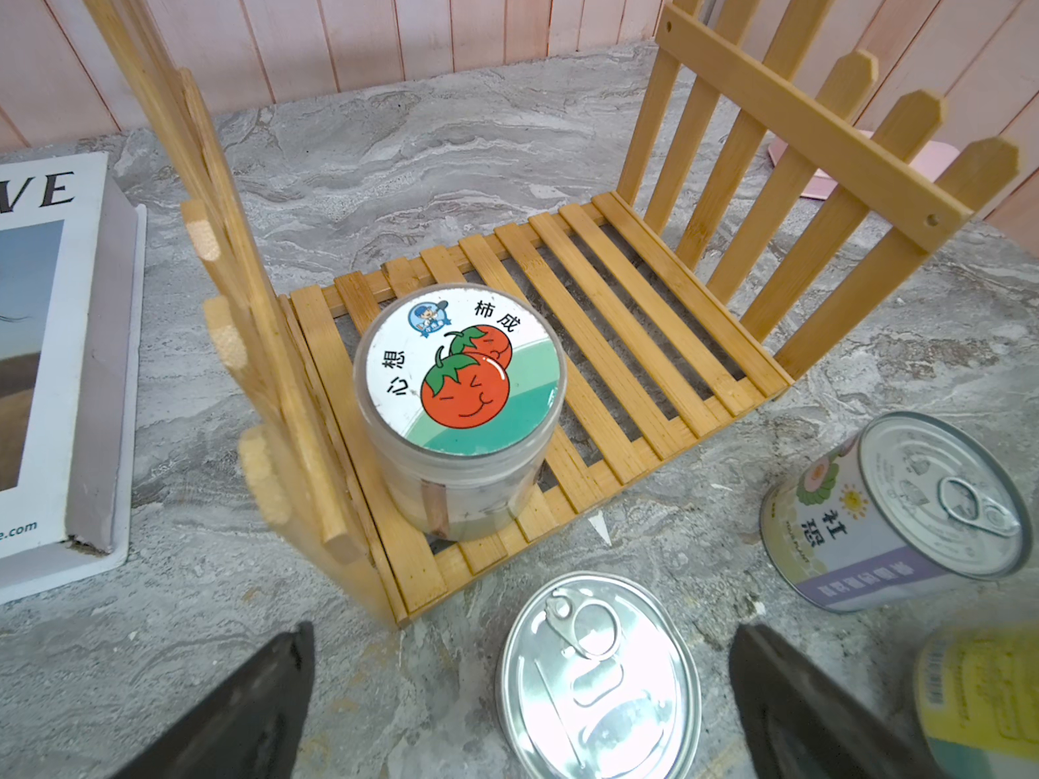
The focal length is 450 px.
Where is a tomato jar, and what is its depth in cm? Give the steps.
Location: (460, 367)
Edge pixels: (372, 441), (566, 372)
Size in pixels = √((566 - 372)² + (441 - 372)²) = 206 px
Actual size ≈ 7.6 cm
Distance from the camera = focal length · actual size / size in pixels = 450 · 7.6 / 206 = 16.6 cm
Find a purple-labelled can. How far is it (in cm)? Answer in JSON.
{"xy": [901, 518], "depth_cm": 19.1}
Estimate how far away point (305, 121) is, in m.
0.420
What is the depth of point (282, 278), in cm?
32.2
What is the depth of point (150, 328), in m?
0.291
